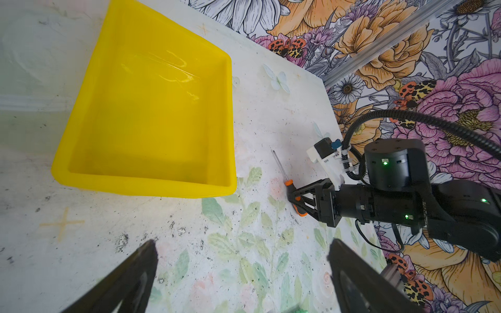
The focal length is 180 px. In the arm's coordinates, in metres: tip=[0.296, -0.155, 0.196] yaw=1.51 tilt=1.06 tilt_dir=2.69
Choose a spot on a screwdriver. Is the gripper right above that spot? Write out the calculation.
Screwdriver: at (289, 184)
Going straight down, the gripper lands at: (161, 250)
Gap right in the picture ~ 0.246 m
Gap up in the picture ~ 0.122 m
Picture right, in the arm's axes = (cos(yaw), sin(yaw)) = (cos(1.51), sin(1.51)) = (0.061, 0.998)
Picture up, in the arm's axes = (-sin(yaw), cos(yaw)) = (-0.998, 0.061)
Move = gap right * picture right + gap up * picture up = 0.246 * (0.061, 0.998) + 0.122 * (-0.998, 0.061) = (-0.107, 0.253) m
Target = tip + move = (0.296, -0.155) + (-0.107, 0.253) = (0.189, 0.098) m
Distance to move = sqrt((-0.107)**2 + 0.253**2) = 0.275 m
Lined up (within 0.02 m)? 0.275 >= 0.02, so no
